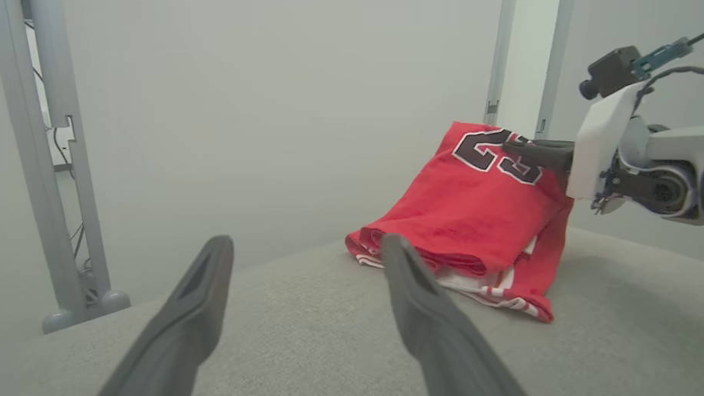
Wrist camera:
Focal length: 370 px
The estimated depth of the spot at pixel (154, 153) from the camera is 51.6 centimetres.
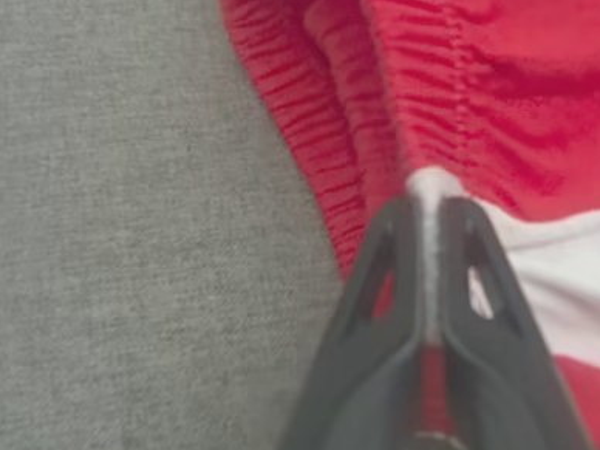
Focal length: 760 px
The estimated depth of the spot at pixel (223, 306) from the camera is 14.8 centimetres.
